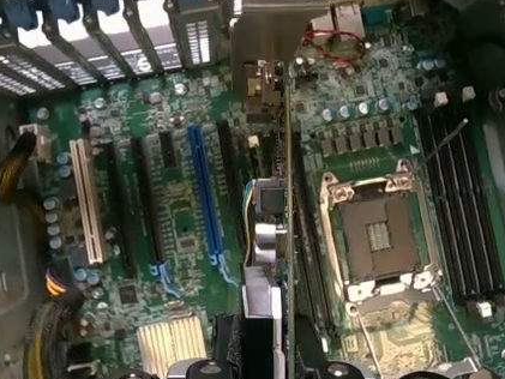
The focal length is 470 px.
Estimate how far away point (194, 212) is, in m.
0.338
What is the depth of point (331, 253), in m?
0.335
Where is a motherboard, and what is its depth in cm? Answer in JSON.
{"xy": [398, 220], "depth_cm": 33.6}
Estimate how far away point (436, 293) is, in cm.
32.5
